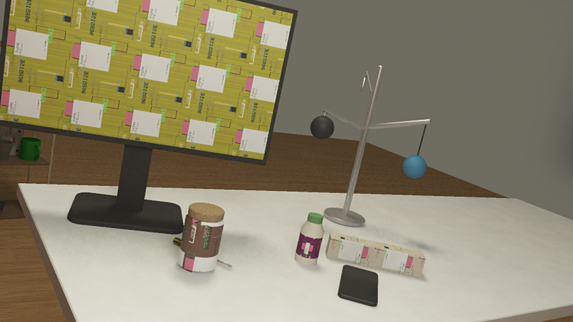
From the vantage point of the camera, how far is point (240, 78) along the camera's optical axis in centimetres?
108.2

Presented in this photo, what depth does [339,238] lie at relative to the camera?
3.594 ft

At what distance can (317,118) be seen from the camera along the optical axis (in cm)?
124.6

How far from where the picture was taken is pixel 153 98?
1052mm

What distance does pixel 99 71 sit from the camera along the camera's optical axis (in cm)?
101.5

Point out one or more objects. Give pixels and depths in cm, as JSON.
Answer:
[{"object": "ball", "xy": [414, 166], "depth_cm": 127.4}, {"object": "phone", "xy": [359, 285], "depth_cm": 97.6}, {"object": "jar", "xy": [201, 237], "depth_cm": 88.5}, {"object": "monitor", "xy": [146, 86], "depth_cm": 104.2}]

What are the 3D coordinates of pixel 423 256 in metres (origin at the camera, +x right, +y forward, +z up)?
(0.281, 1.097, -0.196)

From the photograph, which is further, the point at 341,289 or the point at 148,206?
the point at 148,206

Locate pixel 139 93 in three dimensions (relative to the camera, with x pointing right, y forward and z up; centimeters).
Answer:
(-28.5, 104.3, 13.1)

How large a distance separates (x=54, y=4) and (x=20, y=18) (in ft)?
0.21

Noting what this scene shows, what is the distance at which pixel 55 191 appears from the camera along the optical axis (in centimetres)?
114.5

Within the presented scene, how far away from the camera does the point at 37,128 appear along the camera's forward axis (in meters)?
1.01

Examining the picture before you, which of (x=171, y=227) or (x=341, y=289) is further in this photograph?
(x=171, y=227)

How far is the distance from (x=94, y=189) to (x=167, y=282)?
0.45m

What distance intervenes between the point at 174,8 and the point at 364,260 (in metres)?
0.62

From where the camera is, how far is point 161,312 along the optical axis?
0.76 meters

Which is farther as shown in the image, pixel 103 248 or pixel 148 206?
pixel 148 206

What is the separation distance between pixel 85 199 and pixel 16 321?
858 millimetres
